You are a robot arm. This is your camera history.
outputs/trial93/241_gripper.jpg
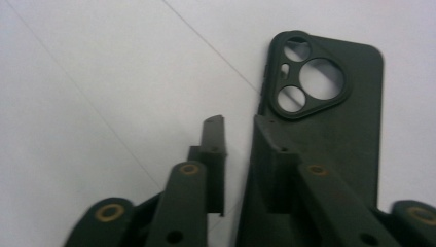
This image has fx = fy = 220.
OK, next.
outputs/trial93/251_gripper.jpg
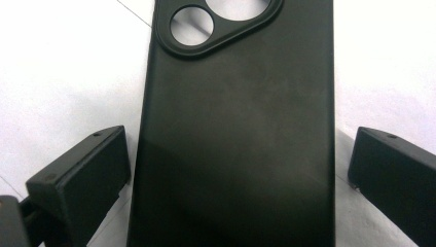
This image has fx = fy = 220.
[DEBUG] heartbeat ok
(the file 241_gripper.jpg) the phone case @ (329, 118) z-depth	14.2 centimetres.
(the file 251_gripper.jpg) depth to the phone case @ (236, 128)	8.7 centimetres.
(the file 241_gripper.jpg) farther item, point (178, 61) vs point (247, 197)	Point (178, 61).
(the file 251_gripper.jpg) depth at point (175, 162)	8.6 centimetres.
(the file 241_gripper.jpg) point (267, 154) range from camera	8.1 centimetres.
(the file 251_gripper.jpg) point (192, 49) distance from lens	8.9 centimetres.
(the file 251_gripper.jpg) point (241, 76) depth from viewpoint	8.9 centimetres.
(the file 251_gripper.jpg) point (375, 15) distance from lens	10.4 centimetres.
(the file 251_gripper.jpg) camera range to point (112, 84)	10.1 centimetres.
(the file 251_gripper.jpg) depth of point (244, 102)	8.8 centimetres.
